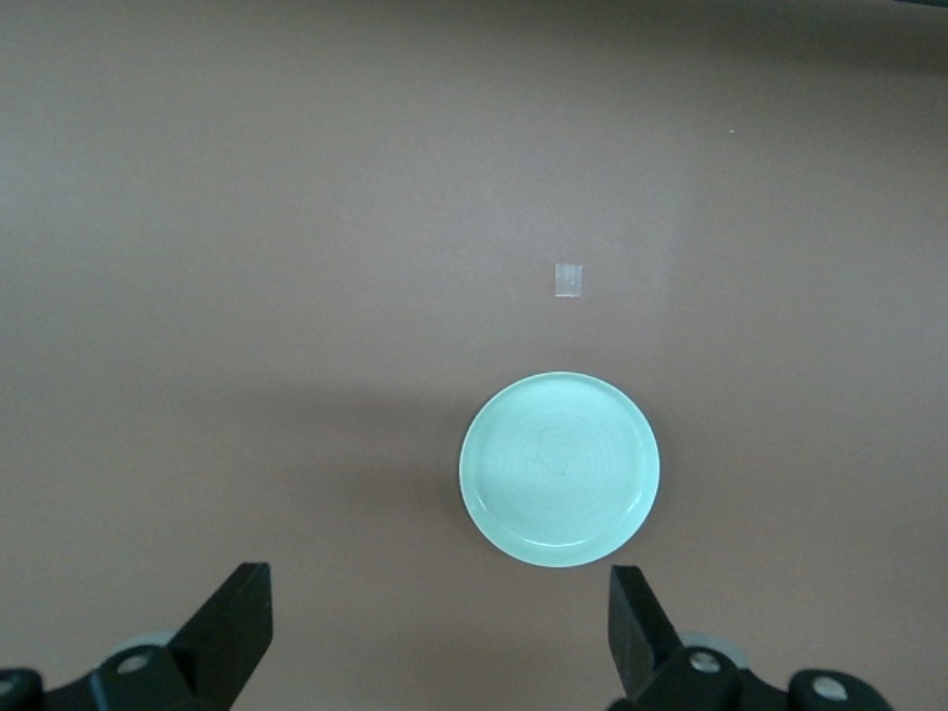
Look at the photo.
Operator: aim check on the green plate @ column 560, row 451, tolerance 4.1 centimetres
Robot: No
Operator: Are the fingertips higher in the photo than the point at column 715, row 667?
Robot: Yes
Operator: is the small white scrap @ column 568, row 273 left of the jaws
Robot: No
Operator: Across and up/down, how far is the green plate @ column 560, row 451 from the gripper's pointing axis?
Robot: 0.087 metres to the right / 0.054 metres down
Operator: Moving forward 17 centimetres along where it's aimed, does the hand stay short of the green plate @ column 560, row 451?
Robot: Yes
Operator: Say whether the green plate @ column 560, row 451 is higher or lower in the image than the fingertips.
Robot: Higher
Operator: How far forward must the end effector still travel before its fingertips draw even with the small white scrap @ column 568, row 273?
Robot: 0.371 metres
